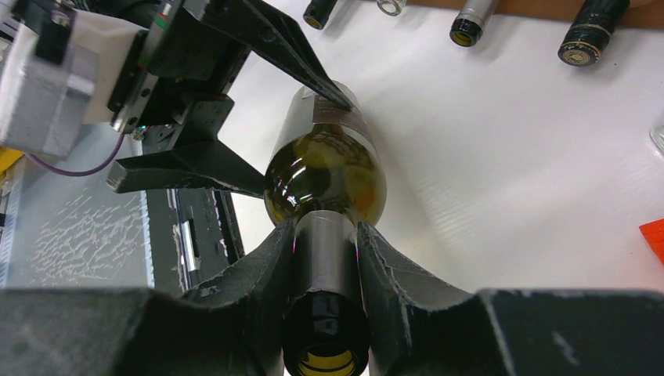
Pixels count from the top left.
**Question:** Assess: is the black cap seen at x=467, y=31 too wide for a finger spread of 7 centimeters? Format: JSON
**Answer:** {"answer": false}

**Question:** To put the bottle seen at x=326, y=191 where the black cap seen at x=467, y=31 is, should it go right or left in the photo? Format: JSON
**Answer:** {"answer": "right"}

**Question:** From the camera's viewpoint, does the bottle sit closer or farther than the black cap seen at x=467, y=31? Format: JSON
**Answer:** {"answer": "closer"}

